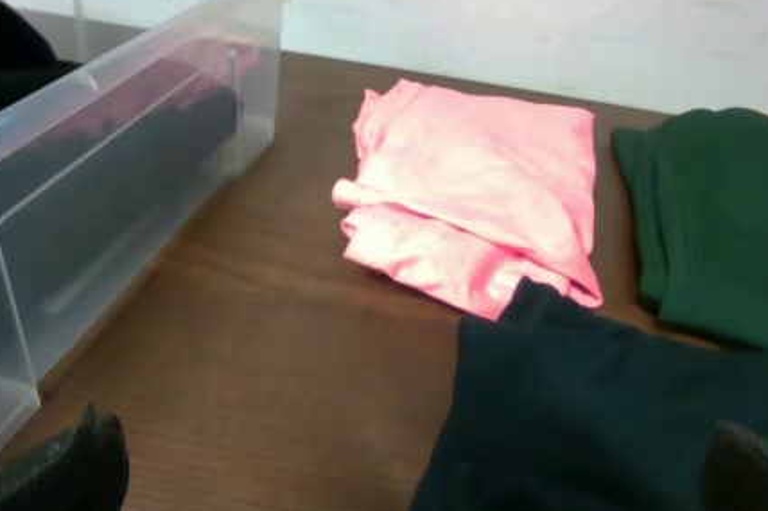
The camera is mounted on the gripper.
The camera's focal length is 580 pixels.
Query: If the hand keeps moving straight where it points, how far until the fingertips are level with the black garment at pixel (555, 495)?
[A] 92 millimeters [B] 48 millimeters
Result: [A]
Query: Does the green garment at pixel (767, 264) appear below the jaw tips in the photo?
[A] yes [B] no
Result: [B]
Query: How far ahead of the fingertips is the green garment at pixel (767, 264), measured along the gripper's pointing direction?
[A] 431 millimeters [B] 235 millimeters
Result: [B]
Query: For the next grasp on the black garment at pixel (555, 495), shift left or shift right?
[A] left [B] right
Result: [B]
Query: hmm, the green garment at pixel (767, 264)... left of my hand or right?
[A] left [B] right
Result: [B]
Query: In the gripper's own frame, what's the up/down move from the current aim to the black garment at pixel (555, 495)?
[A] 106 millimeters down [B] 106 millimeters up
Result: [A]
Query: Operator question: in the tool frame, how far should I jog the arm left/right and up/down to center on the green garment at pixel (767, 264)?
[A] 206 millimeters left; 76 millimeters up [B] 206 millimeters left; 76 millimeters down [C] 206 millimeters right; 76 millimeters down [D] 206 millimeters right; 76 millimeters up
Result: [C]
